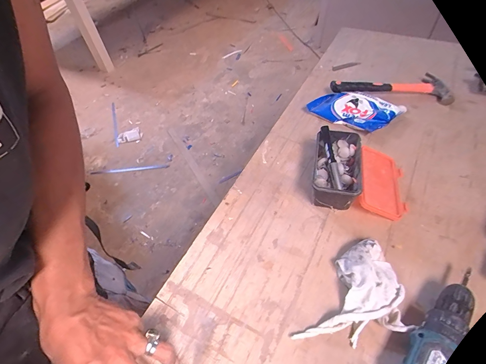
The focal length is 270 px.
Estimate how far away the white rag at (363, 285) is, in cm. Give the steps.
Opposite edges: (308, 328), (414, 328)
True size parallel to the image plane ≈ 14.6 cm
Size in pixels = 414 - 308 = 106 px
Depth = focal length · true size / size in pixels = 270 · 14.6 / 106 = 37.2 cm
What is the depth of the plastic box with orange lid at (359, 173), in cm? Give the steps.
Opposite edges: (321, 126), (399, 219)
True size parallel to the image plane ≈ 21.6 cm
Size in pixels = √((399 - 321)² + (219 - 126)²) = 121 px
Depth = focal length · true size / size in pixels = 270 · 21.6 / 121 = 48.2 cm
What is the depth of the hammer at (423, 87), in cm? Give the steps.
Opposite edges: (330, 82), (454, 96)
True size parallel to the image plane ≈ 30.5 cm
Size in pixels = √((454 - 330)² + (96 - 82)²) = 125 px
Depth = focal length · true size / size in pixels = 270 · 30.5 / 125 = 65.9 cm
